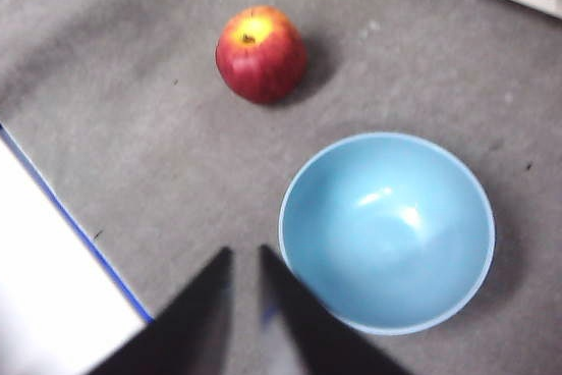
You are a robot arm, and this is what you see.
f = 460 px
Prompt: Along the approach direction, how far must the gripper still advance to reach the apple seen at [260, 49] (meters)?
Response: ~0.251 m.

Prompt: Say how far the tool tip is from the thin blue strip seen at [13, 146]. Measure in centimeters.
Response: ~43.0 cm.

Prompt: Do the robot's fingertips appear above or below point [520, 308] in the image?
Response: Above.

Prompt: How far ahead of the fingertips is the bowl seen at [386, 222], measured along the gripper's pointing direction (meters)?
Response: ~0.176 m.

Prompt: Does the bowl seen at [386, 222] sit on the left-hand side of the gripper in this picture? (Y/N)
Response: N.

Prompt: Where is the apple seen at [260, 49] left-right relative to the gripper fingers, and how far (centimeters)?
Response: Right 1.2 cm.

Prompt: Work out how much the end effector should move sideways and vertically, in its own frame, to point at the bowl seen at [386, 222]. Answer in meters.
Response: Right 0.098 m / down 0.091 m.

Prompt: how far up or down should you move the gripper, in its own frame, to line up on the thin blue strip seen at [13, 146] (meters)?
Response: Down 0.097 m.

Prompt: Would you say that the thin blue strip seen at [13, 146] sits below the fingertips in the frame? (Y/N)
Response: N.

